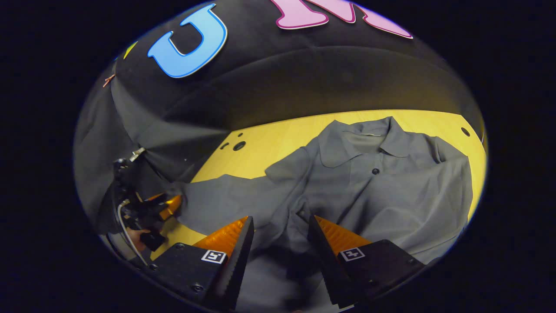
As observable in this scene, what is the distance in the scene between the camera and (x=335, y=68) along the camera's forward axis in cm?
25.2

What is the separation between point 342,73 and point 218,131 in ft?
1.718

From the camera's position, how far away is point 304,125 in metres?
0.406

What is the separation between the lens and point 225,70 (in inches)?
11.25

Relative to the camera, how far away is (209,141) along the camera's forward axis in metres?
0.559

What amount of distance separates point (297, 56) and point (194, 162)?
0.584 meters

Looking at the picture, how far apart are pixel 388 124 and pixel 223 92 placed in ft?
1.572

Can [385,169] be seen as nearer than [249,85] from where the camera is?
Yes

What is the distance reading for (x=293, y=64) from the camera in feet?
0.858

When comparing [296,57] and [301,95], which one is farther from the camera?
[301,95]

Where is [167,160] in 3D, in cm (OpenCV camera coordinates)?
(-46.2, 0.1, 44.3)

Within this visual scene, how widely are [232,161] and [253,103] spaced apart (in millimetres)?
219

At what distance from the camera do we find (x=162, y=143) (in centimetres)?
39.9

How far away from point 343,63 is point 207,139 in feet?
1.930

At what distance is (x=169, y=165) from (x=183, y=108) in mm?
281

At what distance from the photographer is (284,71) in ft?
0.944

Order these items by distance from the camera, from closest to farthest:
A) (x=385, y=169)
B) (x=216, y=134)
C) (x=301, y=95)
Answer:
(x=385, y=169) < (x=301, y=95) < (x=216, y=134)

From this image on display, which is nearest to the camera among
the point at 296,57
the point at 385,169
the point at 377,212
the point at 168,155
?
the point at 377,212

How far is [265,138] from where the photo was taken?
1.433ft

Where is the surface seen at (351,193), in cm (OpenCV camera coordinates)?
(11.8, 6.1, 19.9)

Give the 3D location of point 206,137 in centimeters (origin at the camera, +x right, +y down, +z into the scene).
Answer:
(-31.3, -11.1, 53.6)

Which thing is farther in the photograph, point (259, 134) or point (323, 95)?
point (259, 134)

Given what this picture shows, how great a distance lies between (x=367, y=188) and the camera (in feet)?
0.606
